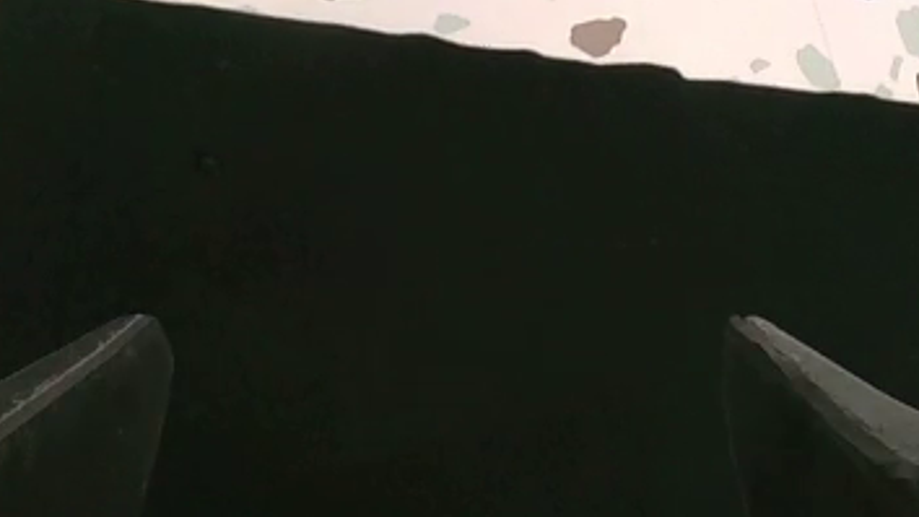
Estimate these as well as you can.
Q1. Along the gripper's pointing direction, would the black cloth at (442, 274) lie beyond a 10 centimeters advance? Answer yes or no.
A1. no

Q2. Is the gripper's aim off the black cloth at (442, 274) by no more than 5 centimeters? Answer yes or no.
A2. no

